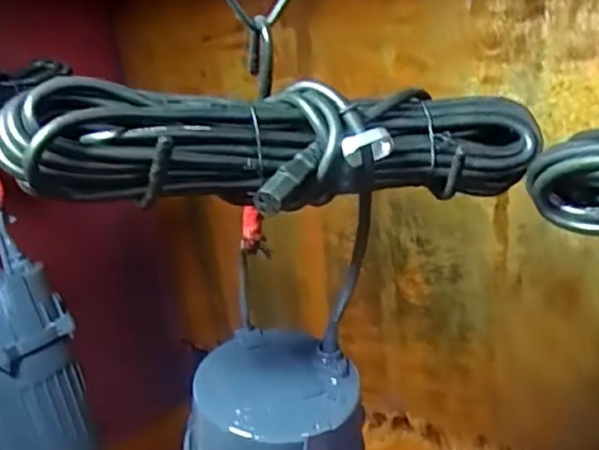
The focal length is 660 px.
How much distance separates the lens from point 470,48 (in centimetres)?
117.1

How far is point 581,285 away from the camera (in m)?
1.185

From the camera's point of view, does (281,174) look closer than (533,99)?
Yes

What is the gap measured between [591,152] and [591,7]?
78.5cm

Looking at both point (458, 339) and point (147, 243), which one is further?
point (147, 243)

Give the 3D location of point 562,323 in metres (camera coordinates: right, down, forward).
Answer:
(0.498, 0.187, 1.239)

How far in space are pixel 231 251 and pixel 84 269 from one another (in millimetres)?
396

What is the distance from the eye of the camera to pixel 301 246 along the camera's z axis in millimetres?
1501

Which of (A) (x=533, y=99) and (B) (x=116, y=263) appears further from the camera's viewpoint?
(B) (x=116, y=263)

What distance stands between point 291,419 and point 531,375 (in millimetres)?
950

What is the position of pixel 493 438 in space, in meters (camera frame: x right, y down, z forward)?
(0.418, 0.459, 1.413)

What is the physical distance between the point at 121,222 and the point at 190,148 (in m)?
1.365

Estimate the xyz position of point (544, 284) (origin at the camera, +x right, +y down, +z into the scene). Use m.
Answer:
(0.458, 0.112, 1.226)

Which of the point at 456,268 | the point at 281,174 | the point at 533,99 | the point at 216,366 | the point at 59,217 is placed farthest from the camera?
the point at 59,217

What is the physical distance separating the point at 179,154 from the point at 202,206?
125.7cm

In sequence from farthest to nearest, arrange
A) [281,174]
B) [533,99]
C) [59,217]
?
1. [59,217]
2. [533,99]
3. [281,174]

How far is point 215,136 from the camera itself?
396 mm

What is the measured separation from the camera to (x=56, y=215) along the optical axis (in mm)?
1674

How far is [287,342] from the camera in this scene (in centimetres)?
57.3

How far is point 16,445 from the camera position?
77.4 centimetres

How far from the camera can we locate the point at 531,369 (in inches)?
51.31

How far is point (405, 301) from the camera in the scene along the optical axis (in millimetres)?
1385

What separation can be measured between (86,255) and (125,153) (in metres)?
1.450
